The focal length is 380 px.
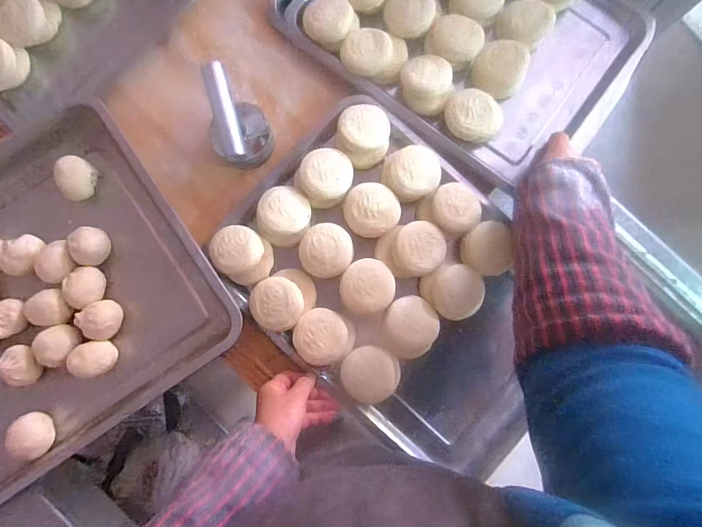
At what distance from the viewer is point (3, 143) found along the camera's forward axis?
20.26 inches

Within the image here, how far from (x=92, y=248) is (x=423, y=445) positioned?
0.503 metres

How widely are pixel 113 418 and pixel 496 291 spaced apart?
516mm

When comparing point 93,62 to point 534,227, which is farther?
point 93,62

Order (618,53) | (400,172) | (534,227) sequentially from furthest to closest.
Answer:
(618,53), (400,172), (534,227)

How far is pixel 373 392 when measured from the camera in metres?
0.477

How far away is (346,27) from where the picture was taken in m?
0.518

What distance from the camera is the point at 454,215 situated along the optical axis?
1.655ft

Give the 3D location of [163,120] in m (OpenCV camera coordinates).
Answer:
(-0.264, -0.201, 0.537)

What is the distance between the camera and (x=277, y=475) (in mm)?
386

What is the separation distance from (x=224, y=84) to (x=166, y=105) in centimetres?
15.3

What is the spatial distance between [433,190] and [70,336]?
0.507 meters

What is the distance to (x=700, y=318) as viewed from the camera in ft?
4.219

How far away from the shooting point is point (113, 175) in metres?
0.532

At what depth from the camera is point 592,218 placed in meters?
0.401

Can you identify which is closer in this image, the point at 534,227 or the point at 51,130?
the point at 534,227

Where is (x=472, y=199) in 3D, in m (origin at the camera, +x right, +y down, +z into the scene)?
(0.161, -0.085, 0.506)

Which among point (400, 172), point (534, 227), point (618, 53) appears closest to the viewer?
point (534, 227)

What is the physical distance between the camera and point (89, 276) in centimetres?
49.7

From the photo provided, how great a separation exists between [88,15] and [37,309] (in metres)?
0.426

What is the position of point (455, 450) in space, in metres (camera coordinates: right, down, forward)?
(0.139, 0.248, 0.509)

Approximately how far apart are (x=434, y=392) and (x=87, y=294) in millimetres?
475
